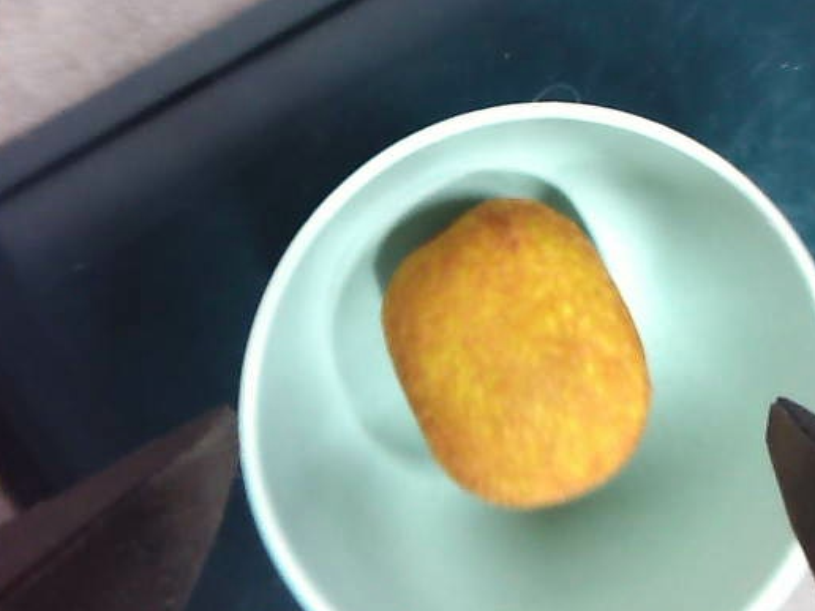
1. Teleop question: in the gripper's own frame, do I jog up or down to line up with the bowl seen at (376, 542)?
Down
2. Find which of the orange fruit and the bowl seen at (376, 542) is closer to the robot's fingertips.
The orange fruit
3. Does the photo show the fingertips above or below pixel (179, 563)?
Above
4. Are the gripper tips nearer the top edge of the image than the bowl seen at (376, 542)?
Yes
